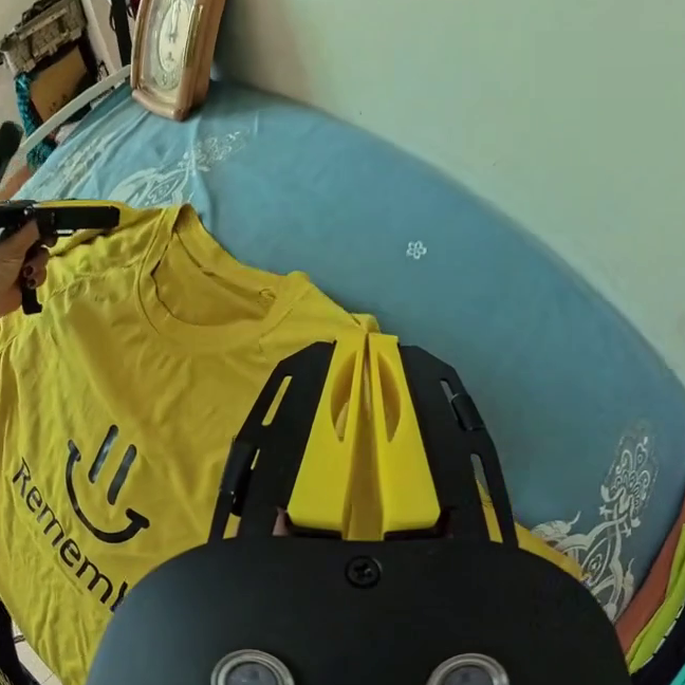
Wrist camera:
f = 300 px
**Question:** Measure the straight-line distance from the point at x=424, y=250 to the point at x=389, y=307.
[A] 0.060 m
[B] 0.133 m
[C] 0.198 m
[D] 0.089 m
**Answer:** [D] 0.089 m

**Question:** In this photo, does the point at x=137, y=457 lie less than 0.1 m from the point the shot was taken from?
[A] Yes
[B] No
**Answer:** [B] No

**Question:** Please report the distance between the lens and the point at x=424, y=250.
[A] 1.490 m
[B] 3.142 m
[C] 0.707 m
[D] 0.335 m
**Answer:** [D] 0.335 m

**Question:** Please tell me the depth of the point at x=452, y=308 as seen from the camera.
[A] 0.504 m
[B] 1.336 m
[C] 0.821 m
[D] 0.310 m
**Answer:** [D] 0.310 m

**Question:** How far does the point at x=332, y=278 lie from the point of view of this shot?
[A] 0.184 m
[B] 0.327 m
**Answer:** [B] 0.327 m

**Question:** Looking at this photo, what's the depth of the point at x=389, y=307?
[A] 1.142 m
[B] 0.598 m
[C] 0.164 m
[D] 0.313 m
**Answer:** [D] 0.313 m

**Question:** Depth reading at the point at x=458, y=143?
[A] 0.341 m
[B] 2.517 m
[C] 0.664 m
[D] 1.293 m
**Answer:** [A] 0.341 m

